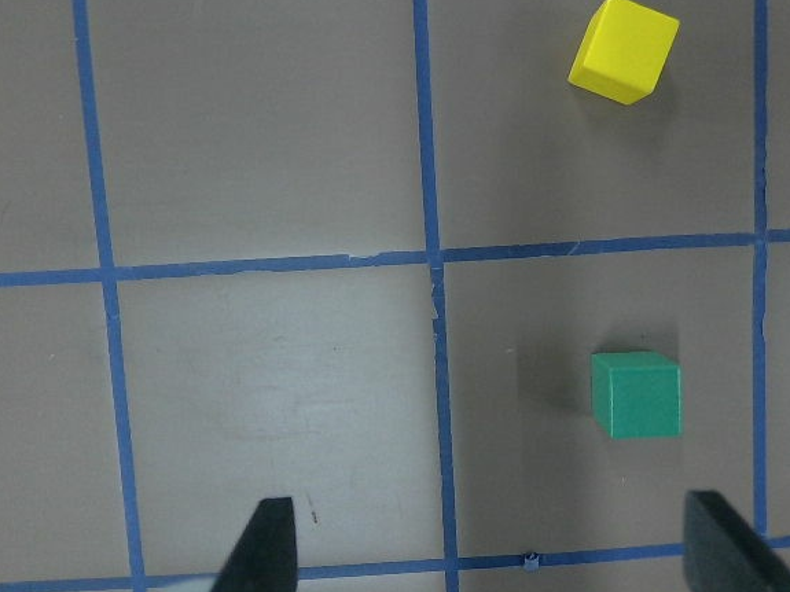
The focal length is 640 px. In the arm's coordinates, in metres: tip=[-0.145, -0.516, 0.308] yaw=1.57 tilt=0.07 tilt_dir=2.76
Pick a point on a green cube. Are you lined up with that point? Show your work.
Green cube: pixel (638, 386)
Going straight down, the gripper lands at: (445, 335)
Error right in the image ≈ 0.128 m
Error up in the image ≈ -0.032 m
Image right, in the arm's axes = (cos(yaw), sin(yaw)) = (cos(1.57), sin(1.57)) = (0.001, 1.000)
Image up, in the arm's axes = (-sin(yaw), cos(yaw)) = (-1.000, 0.001)
Move = error right × image right + error up × image up = 0.128 × (0.001, 1.000) + (-0.032) × (-1.000, 0.001) = (0.032, 0.128) m
Target = tip + move = (-0.145, -0.516) + (0.032, 0.128) = (-0.113, -0.388) m
Length of the move = √(0.032² + 0.128²) = 0.132 m
Lined up (within 0.02 m)? 0.132 ≥ 0.02, so no
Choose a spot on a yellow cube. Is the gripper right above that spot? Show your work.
Yellow cube: pixel (628, 37)
Going straight down, the gripper lands at: (445, 335)
Error right in the image ≈ 0.120 m
Error up in the image ≈ 0.197 m
Image right, in the arm's axes = (cos(yaw), sin(yaw)) = (cos(1.57), sin(1.57)) = (0.001, 1.000)
Image up, in the arm's axes = (-sin(yaw), cos(yaw)) = (-1.000, 0.001)
Move = error right × image right + error up × image up = 0.120 × (0.001, 1.000) + 0.197 × (-1.000, 0.001) = (-0.197, 0.120) m
Target = tip + move = (-0.145, -0.516) + (-0.197, 0.120) = (-0.342, -0.396) m
Length of the move = √((-0.197)² + 0.120²) = 0.231 m
Lined up (within 0.02 m)? 0.231 ≥ 0.02, so no
